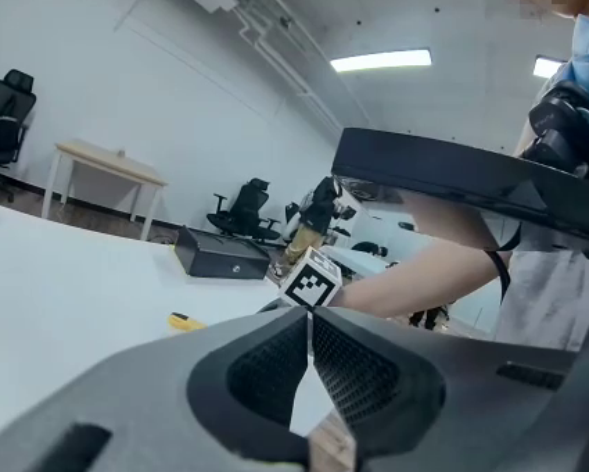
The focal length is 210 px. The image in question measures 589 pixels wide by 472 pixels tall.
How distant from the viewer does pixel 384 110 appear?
3662 mm

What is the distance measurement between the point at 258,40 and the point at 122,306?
117.33 inches

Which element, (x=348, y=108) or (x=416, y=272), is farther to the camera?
(x=348, y=108)

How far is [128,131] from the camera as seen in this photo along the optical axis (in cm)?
186.9

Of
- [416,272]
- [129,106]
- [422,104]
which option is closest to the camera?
[416,272]

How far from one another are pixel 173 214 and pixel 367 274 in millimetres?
2559

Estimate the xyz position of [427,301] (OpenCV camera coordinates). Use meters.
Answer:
(0.188, 0.100, 0.266)

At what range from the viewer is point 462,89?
6.830 ft

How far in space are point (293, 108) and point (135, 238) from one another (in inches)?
121.51

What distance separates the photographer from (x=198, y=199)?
9.347ft

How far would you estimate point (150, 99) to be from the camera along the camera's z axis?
186.2 cm

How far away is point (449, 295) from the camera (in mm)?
257

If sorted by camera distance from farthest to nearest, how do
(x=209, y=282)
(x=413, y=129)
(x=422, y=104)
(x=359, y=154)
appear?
1. (x=413, y=129)
2. (x=422, y=104)
3. (x=209, y=282)
4. (x=359, y=154)

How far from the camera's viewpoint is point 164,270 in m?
0.466

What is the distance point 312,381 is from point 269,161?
3401 millimetres

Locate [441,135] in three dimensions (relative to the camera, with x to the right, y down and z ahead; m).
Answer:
(3.121, -2.056, 3.504)

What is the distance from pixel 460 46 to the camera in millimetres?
1435

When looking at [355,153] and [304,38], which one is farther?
[304,38]

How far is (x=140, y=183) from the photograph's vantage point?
2.236m

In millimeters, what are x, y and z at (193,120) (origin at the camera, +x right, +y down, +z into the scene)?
(-1335, -1454, 2313)

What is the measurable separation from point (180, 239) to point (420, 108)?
433.8 centimetres

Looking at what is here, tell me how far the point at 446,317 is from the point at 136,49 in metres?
6.496

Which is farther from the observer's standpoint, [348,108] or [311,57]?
[348,108]
